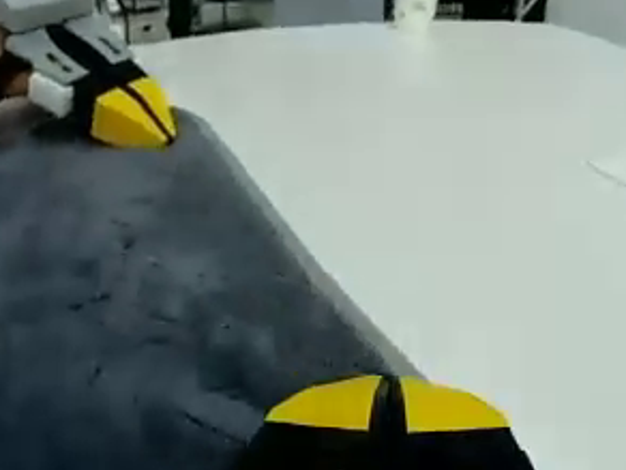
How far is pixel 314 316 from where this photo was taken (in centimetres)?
14.8

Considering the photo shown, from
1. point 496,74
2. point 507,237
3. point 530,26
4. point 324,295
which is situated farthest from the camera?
point 530,26

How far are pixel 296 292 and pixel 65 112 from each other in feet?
0.619

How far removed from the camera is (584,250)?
0.179 metres

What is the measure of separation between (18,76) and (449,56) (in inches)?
16.78

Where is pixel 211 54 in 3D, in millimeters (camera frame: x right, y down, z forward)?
(-112, -186, 445)

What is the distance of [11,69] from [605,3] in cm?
259.6

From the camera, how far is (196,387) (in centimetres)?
12.3

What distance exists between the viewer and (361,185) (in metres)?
0.228

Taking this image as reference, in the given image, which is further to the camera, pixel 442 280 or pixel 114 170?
pixel 114 170

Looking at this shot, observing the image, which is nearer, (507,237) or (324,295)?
(324,295)

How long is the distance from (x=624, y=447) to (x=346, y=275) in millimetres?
116

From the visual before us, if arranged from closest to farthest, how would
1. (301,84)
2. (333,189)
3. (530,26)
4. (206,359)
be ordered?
(206,359) < (333,189) < (301,84) < (530,26)

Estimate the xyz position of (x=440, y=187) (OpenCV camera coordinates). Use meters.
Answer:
(0.065, -0.024, 0.225)

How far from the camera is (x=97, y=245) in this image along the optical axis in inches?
6.88

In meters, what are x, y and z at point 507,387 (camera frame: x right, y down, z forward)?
(0.058, 0.049, 0.126)

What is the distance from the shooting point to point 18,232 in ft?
0.587

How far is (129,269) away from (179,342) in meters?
0.044

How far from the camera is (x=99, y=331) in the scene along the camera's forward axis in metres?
0.138

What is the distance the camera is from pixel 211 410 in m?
0.117

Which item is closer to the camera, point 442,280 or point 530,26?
point 442,280

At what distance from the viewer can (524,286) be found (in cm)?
16.3

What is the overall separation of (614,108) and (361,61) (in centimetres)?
25.8
